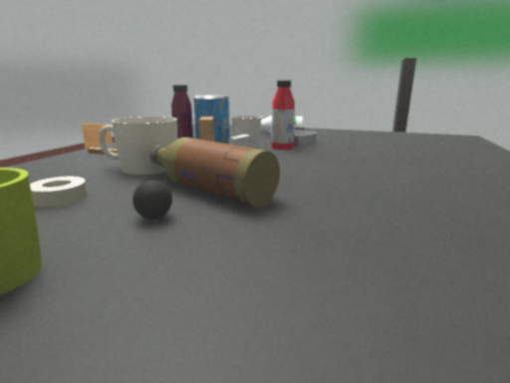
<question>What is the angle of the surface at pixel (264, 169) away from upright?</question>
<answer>0 degrees</answer>
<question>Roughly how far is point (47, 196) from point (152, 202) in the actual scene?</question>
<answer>14.4 cm</answer>
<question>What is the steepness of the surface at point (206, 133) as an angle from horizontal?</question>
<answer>89 degrees</answer>
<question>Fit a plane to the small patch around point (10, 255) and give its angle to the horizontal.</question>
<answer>86 degrees</answer>
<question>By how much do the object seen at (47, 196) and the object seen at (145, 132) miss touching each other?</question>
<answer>9.0 cm</answer>
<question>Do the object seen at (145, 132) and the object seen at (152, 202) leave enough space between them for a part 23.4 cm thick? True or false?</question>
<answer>false</answer>
